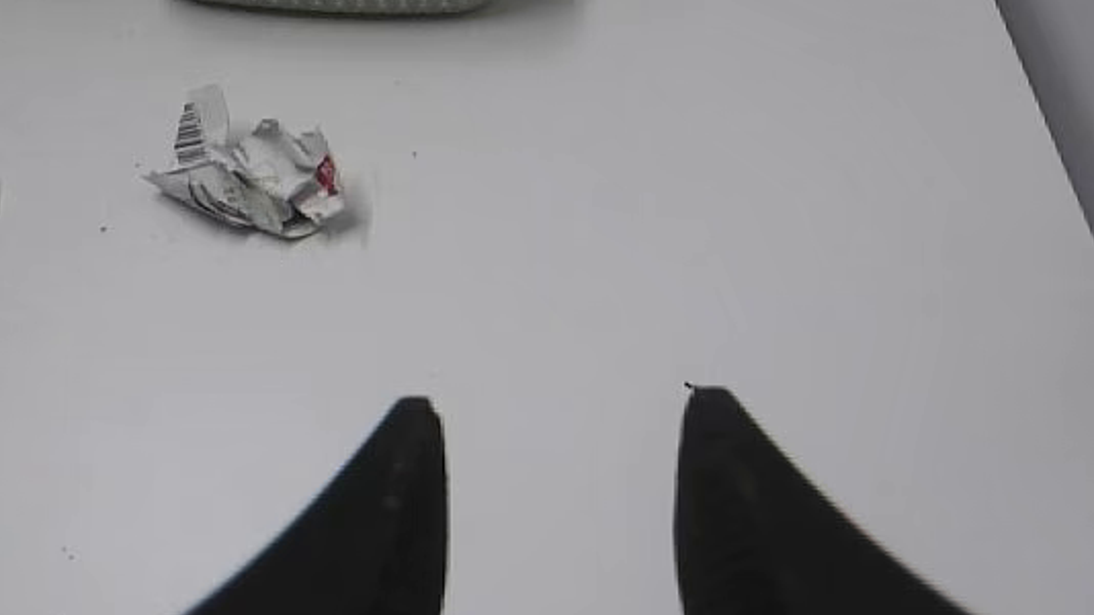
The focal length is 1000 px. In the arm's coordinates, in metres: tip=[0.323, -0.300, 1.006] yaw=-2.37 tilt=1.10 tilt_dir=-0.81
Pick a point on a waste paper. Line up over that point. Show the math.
Waste paper: at (248, 175)
Where the gripper would land: below the image
Offset right in the image ≈ -0.120 m
Offset up in the image ≈ 0.230 m
Image right, in the arm's axes = (cos(yaw), sin(yaw)) = (cos(-2.37), sin(-2.37)) = (-0.717, -0.697)
Image up, in the arm's axes = (-sin(yaw), cos(yaw)) = (0.697, -0.717)
Move = offset right × image right + offset up × image up = -0.120 × (-0.717, -0.697) + 0.230 × (0.697, -0.717) = (0.246, -0.081) m
Goal = tip + move = (0.323, -0.300) + (0.246, -0.081) = (0.569, -0.381) m
Length of the move = √(0.246² + (-0.081)²) = 0.259 m
Lined up to begin with (within 0.02 m)? 0.259 ≥ 0.02, so no
